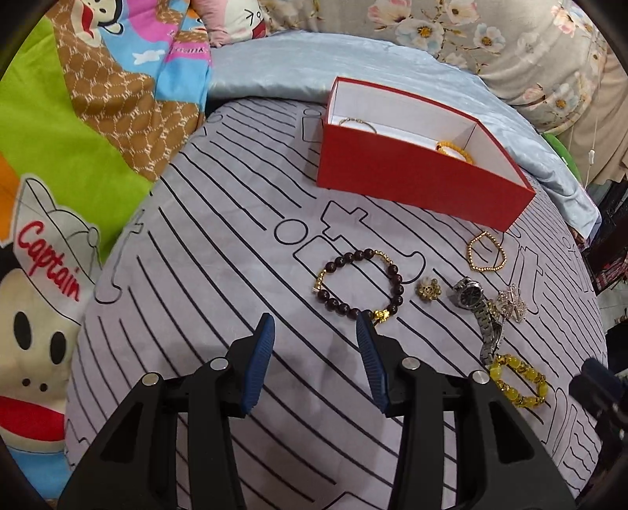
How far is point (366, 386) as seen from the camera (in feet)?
0.427

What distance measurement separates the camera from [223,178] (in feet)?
0.694

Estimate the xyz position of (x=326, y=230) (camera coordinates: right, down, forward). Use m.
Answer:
(0.010, -0.020, 0.190)

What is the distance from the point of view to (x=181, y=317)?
0.452 ft

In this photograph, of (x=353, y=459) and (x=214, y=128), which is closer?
(x=353, y=459)

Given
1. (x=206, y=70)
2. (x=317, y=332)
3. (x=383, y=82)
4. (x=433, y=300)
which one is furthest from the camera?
(x=383, y=82)

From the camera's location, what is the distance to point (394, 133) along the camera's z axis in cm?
30.5

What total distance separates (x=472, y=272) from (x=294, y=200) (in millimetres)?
172

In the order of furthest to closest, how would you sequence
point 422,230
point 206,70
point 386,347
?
point 206,70, point 422,230, point 386,347

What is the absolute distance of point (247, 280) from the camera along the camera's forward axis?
0.157m

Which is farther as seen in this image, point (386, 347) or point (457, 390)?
point (386, 347)

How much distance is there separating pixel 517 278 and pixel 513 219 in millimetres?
67

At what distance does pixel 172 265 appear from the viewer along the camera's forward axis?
0.513 ft

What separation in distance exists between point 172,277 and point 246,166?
13.3 cm

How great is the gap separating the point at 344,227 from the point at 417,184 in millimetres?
78

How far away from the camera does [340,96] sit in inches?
11.41

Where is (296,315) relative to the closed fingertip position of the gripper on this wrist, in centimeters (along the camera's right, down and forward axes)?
(-1.1, 0.4, 2.0)

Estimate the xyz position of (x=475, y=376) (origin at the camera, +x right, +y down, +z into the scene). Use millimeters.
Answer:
(56, 42, 62)

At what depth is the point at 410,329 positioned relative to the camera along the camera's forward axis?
5.98 inches

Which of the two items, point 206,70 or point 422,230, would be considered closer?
point 422,230

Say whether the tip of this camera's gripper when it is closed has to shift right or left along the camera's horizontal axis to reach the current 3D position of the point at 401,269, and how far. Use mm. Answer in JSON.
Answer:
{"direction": "right", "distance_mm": 67}

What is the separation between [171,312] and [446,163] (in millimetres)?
236

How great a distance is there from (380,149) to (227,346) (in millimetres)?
180

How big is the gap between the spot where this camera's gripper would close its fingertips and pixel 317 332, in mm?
21

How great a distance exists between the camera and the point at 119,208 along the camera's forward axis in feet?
0.615

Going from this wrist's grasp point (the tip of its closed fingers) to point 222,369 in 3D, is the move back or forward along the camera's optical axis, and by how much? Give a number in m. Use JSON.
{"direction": "back", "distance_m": 0.060}

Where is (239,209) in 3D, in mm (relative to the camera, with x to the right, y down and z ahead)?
(-62, -38, 192)
